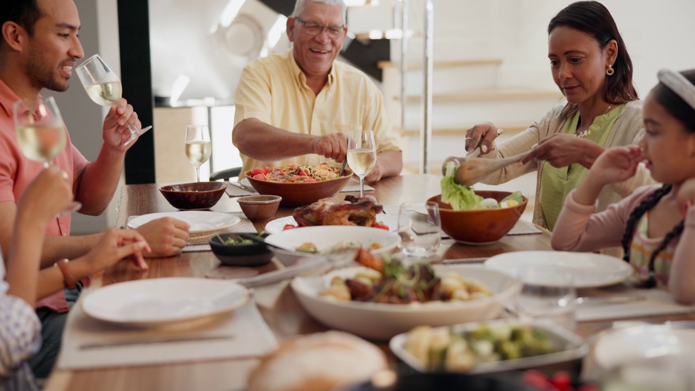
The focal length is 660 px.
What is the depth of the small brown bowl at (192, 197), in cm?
211.3
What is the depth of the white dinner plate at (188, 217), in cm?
188.4
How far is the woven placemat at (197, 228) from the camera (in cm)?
175.2
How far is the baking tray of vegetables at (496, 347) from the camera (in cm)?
81.8
